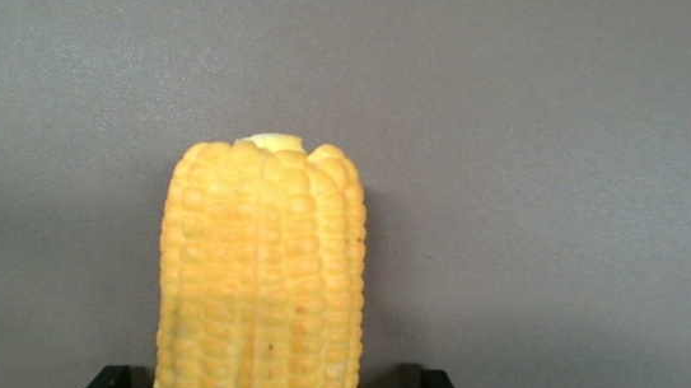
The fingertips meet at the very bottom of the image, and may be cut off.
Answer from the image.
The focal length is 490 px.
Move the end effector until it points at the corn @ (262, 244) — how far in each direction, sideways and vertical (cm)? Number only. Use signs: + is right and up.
0.0, 5.7
